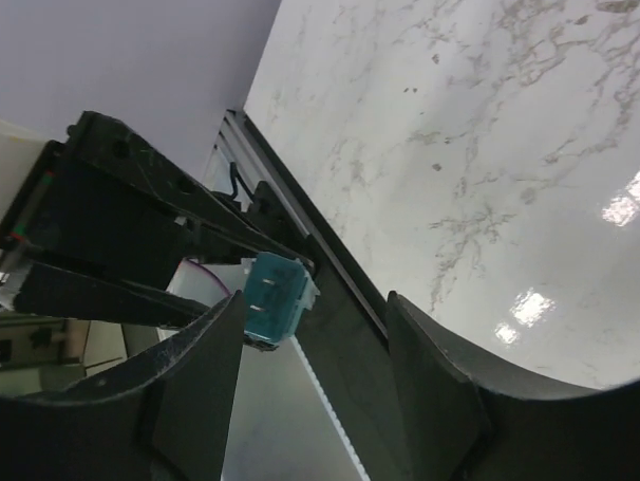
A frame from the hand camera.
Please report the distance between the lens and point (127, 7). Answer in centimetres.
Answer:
approximately 59.9 centimetres
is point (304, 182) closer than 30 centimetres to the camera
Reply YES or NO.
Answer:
NO
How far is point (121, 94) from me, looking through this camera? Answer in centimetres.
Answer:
approximately 67.3 centimetres
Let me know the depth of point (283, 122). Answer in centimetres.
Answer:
approximately 60.7 centimetres
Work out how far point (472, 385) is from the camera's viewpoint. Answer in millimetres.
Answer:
approximately 71 millimetres
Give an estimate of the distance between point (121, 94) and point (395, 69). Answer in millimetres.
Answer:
approximately 473 millimetres
